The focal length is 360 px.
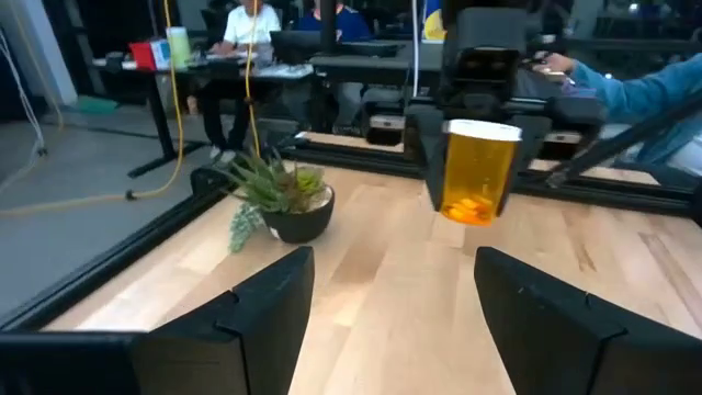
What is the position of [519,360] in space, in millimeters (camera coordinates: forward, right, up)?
(82, 38, -37)

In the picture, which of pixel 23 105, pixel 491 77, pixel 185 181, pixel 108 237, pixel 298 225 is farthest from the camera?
pixel 23 105

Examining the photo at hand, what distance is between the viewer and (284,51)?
2064 millimetres

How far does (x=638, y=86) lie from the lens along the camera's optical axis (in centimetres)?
125.1

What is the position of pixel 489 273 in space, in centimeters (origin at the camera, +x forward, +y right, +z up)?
(9.6, 3.7, -2.0)

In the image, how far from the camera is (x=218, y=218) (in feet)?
1.72

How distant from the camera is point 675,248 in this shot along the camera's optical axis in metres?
0.47

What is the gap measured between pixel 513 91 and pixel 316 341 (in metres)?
0.28

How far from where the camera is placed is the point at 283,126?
305.7 cm

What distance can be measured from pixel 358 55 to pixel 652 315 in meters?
0.90

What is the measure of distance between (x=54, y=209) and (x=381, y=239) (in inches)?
94.37

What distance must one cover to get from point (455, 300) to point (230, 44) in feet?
8.78

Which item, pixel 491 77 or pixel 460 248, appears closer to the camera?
pixel 491 77

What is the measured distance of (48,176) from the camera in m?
2.46

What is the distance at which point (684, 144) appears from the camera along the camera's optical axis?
1.17m

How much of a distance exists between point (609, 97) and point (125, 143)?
337.9 centimetres

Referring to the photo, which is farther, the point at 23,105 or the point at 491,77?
the point at 23,105

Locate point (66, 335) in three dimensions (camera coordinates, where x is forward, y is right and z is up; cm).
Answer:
(3.6, -3.0, -1.4)

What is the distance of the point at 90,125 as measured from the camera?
3419 millimetres

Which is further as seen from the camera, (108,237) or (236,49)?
(236,49)

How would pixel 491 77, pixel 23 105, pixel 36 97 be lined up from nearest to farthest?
pixel 491 77 < pixel 23 105 < pixel 36 97

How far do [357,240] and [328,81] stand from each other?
0.69 metres

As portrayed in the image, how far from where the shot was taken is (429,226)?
511 millimetres
